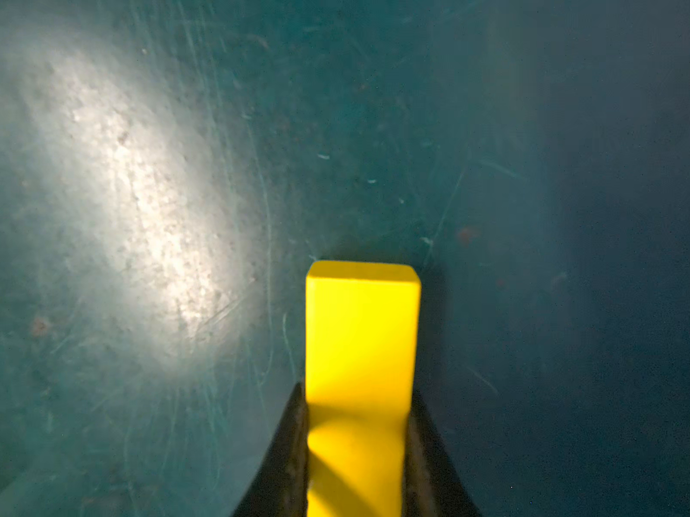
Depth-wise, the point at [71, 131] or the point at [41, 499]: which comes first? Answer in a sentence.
Between the point at [71, 131] and the point at [41, 499], the one that comes first in depth is the point at [71, 131].

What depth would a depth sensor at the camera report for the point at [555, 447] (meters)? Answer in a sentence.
The point at [555, 447] appears at a camera distance of 0.100 m.

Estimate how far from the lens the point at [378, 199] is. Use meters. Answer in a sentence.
As far as I can tell, the point at [378, 199] is 0.082 m from the camera.

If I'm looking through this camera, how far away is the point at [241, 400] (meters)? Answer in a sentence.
In camera coordinates, the point at [241, 400] has a depth of 0.097 m.

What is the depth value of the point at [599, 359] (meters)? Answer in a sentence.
Along the camera's viewing axis, the point at [599, 359] is 0.092 m out.

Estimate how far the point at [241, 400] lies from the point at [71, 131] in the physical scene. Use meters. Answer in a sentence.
Taking depth into account, the point at [71, 131] and the point at [241, 400] are 0.090 m apart.

